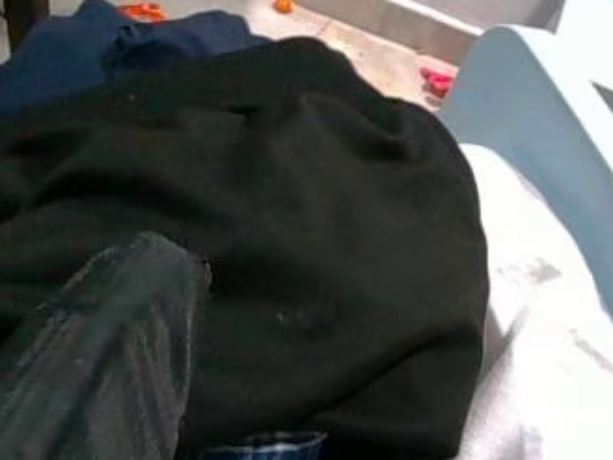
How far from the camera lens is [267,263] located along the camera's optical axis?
0.221 meters

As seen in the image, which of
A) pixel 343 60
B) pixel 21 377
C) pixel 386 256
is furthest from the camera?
pixel 343 60

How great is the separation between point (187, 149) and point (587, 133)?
0.685ft

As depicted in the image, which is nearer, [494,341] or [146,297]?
[146,297]

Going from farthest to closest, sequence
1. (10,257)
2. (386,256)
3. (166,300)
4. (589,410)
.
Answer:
(589,410)
(386,256)
(10,257)
(166,300)

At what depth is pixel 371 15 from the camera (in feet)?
4.624

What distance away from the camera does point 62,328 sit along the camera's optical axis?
74 mm

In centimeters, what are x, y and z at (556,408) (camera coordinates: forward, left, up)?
(29.0, -9.9, -7.1)

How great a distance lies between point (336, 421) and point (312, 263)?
0.047 meters

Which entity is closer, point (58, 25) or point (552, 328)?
point (552, 328)

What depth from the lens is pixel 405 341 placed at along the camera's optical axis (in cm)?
22.6

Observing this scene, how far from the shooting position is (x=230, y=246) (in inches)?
8.66

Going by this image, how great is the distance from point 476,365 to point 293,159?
96 mm

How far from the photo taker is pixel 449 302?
0.253 metres

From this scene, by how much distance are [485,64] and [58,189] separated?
11.15 inches

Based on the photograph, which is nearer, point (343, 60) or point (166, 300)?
point (166, 300)

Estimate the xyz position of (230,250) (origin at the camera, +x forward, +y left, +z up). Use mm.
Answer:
(219, 21, -6)

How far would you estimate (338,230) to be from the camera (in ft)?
0.807

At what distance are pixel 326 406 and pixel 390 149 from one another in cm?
13.5

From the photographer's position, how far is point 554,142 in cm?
37.8

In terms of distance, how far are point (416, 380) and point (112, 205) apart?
0.104 m

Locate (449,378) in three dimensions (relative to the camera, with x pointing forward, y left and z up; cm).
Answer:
(24.0, -4.6, -4.8)

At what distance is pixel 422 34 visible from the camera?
1407mm
